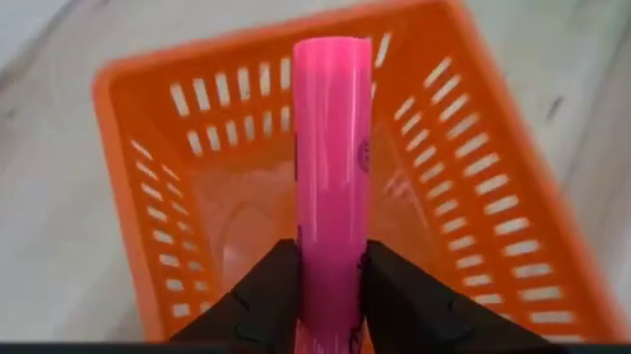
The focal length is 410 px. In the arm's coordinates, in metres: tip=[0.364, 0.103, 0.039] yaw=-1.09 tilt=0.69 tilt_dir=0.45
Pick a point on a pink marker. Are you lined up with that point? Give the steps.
Pink marker: at (333, 59)
Where the gripper would land if lowered vertically: (332, 261)
Offset right in the image ≈ -0.002 m
Offset up in the image ≈ 0.035 m
Image right, in the arm's axes = (cos(yaw), sin(yaw)) = (cos(-1.09), sin(-1.09)) = (0.462, -0.887)
Image up, in the arm's axes = (-sin(yaw), cos(yaw)) = (0.887, 0.462)
Move = offset right × image right + offset up × image up = -0.002 × (0.462, -0.887) + 0.035 × (0.887, 0.462) = (0.030, 0.018) m
Goal = tip + move = (0.364, 0.103) + (0.030, 0.018) = (0.394, 0.121) m
Distance to move = √(0.030² + 0.018²) = 0.035 m
Lined up (within 0.02 m)? 0.035 ≥ 0.02, so no
